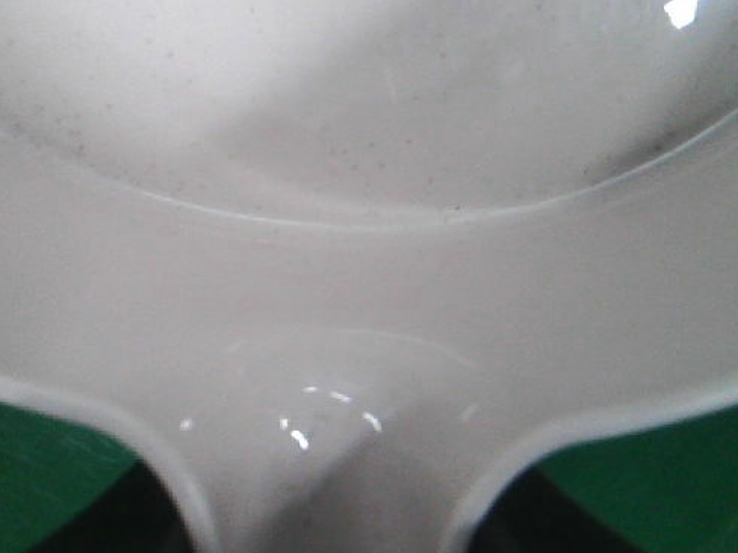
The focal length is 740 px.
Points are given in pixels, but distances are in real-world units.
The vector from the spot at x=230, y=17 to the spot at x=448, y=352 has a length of 6.7 cm.
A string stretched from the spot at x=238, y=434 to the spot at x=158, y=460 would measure 1.1 cm.
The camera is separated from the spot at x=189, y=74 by 12.7 cm.
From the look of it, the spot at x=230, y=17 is 12.5 cm from the camera.
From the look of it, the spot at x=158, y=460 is 9.1 cm from the camera.
